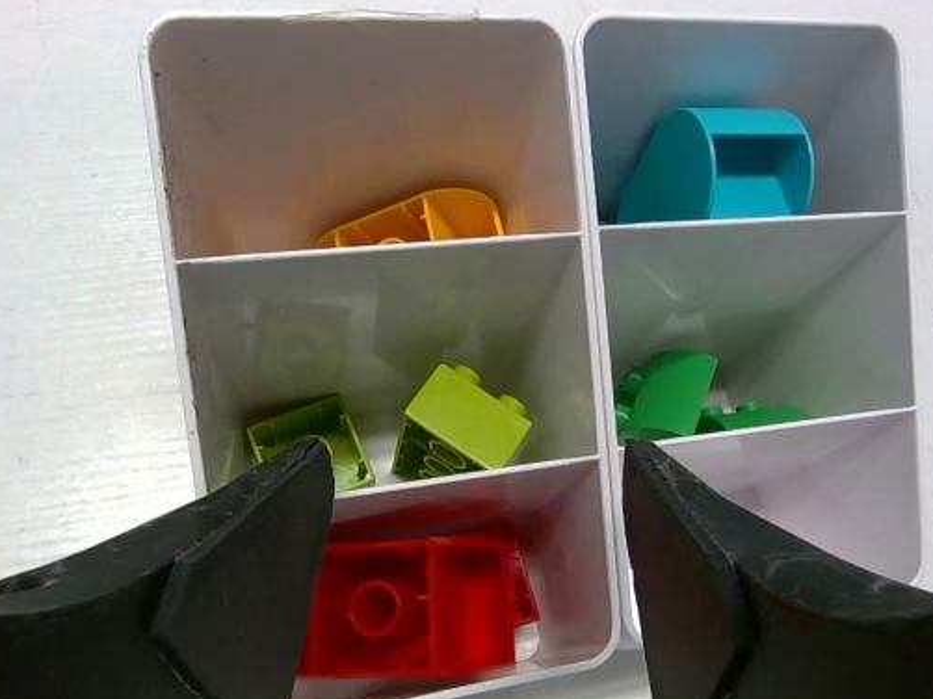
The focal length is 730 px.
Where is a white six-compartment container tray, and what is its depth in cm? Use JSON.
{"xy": [565, 145], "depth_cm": 18.0}
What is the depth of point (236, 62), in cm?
16.4
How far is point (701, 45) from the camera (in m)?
0.192
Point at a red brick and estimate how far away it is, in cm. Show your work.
Location: (413, 605)
Endpoints: (419, 538), (419, 679)
Size in the image = 679 - 538 = 141 px
Real size ≈ 3.6 cm
Depth = focal length · real size / size in the image = 730 · 3.6 / 141 = 18.6 cm
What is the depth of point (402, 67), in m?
0.177
